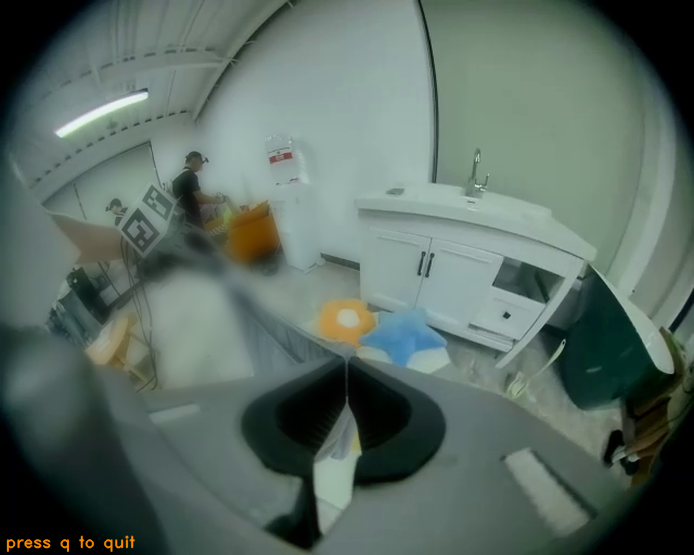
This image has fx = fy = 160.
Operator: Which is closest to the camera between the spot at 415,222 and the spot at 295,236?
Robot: spot at 415,222
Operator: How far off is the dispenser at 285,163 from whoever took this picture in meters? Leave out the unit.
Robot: 1.19
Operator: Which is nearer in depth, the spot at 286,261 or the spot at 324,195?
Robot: spot at 324,195
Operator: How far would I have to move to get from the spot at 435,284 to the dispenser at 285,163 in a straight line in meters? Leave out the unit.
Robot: 1.46
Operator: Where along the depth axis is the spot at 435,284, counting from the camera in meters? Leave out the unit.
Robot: 0.70
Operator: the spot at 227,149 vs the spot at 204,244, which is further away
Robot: spot at 227,149
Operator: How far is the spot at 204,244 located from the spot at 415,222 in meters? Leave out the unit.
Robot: 0.67
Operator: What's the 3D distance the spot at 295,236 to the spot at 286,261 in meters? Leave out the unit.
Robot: 0.54
